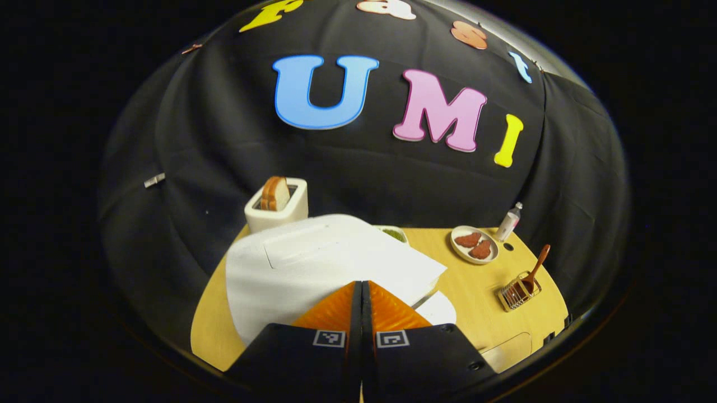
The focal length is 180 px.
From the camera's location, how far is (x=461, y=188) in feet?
2.011

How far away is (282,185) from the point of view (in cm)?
39.0

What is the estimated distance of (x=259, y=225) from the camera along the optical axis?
13.92 inches

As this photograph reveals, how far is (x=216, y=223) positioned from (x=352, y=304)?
73.0cm

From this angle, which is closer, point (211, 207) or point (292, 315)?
point (292, 315)

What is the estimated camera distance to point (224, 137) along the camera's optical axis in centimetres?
40.9

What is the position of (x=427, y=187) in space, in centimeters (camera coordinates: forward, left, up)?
(61.2, -24.8, 7.5)

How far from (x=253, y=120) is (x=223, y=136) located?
120mm

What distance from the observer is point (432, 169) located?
0.577m

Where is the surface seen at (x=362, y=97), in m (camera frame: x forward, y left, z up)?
(0.428, -0.010, 0.351)

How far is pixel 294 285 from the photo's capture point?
15.9 centimetres

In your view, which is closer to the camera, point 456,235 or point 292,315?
point 292,315

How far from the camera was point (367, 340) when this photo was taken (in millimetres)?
65

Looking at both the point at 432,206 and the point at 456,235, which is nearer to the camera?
the point at 456,235

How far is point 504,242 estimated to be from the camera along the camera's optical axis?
0.567 metres

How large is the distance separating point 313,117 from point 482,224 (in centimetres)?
86.8

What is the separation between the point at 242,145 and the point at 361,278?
0.542 meters

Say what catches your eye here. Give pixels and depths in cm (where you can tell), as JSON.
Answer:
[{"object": "white rice cooker", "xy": [313, 263]}, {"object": "toaster", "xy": [272, 220], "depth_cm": 34.7}, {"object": "wooden spoon", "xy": [536, 266]}]
